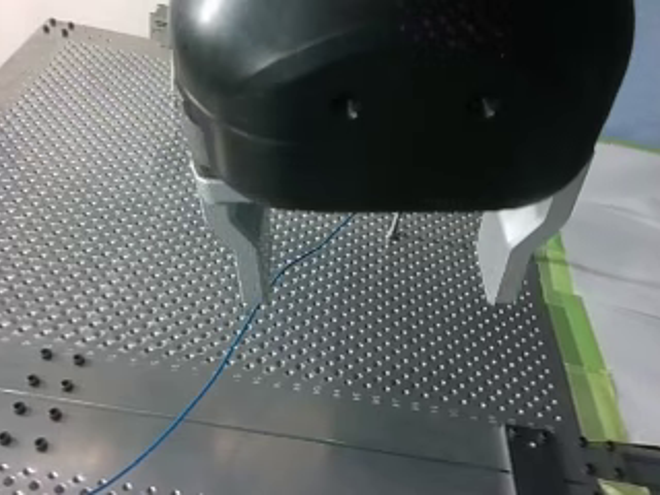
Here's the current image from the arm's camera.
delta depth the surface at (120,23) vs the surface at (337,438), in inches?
~21.8 inches.

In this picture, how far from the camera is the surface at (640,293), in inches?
~32.7 inches.

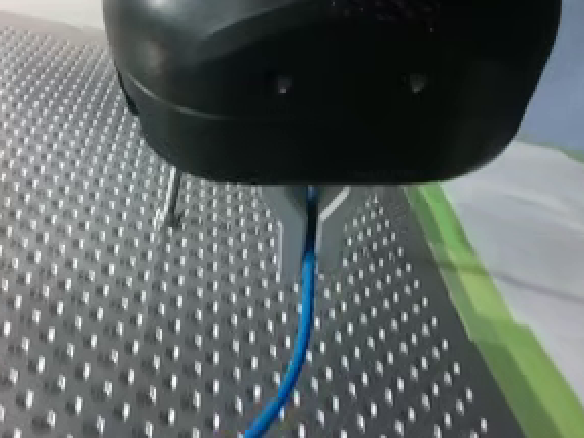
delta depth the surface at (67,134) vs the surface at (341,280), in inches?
~2.9 inches.

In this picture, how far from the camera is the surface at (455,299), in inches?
~16.5 inches.

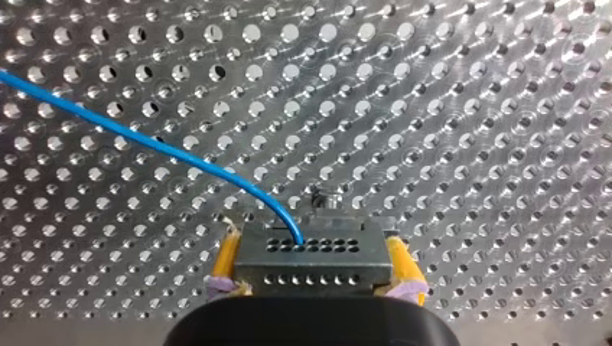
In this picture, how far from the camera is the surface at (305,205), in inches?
~10.7 inches.

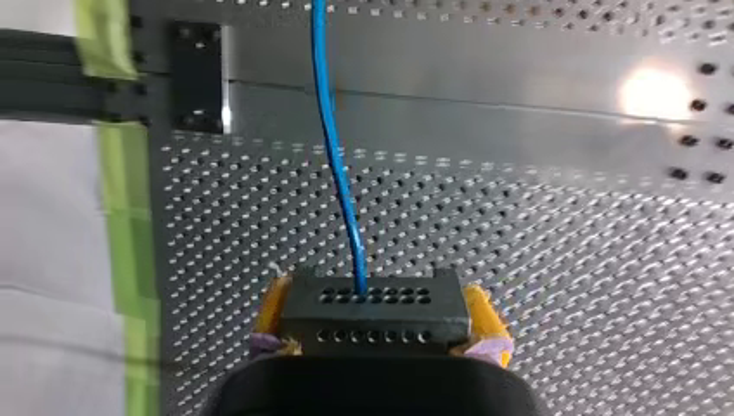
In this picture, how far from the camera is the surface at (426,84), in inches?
~18.3 inches.

